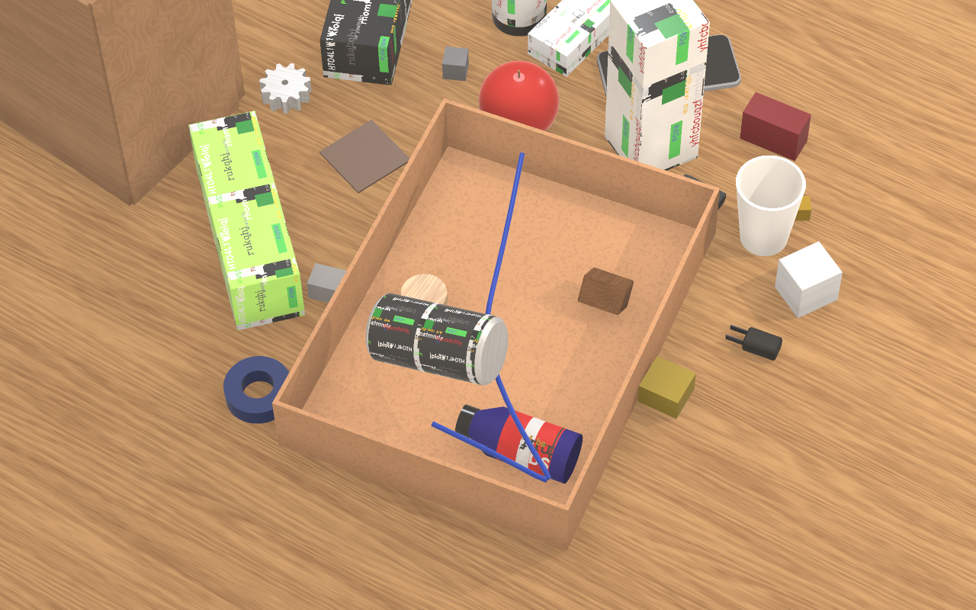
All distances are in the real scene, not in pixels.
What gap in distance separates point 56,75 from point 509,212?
469 mm

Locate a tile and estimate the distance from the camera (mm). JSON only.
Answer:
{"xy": [364, 156], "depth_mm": 2642}

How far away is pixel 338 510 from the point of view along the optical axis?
2.40m

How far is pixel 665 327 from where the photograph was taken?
8.154 feet

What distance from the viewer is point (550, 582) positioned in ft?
7.73

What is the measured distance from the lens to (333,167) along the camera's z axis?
2.64 meters

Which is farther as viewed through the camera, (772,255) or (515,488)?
(772,255)

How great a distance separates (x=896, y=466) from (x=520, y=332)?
39.0 cm

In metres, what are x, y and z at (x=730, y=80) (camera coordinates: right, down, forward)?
(0.257, -0.238, 2.687)

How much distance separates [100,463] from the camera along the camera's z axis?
2.44 metres

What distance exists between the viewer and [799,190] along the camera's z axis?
2.52 meters

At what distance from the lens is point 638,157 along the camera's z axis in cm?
258.5

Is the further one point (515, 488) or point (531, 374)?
point (531, 374)

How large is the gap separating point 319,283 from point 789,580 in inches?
21.76

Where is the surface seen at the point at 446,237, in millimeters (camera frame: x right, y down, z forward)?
(-42, -69, 2581)

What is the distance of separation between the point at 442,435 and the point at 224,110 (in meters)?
0.46

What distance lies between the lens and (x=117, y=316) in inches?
99.79
